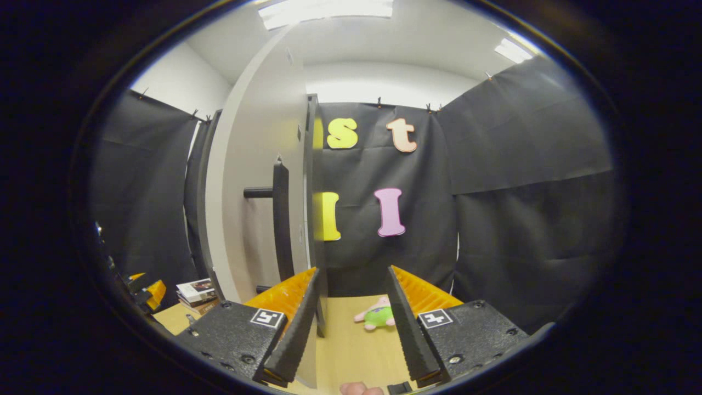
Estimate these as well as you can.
Please determine how far apart the spot at <387, 256> and the spot at <410, 142> are. Use inches. Answer in JSON.
Answer:
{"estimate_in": 32.1}
If I'm looking through this camera, how far away is the spot at <383, 134>? Use inches. Answer in JSON.
Answer:
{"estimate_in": 40.8}
Range to the spot at <438, 117>? Use inches. Answer in JSON.
Answer:
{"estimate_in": 40.7}
Let me check the distance from the spot at <383, 134> to the spot at <438, 117>. Use inches. Answer in JSON.
Answer:
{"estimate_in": 18.7}
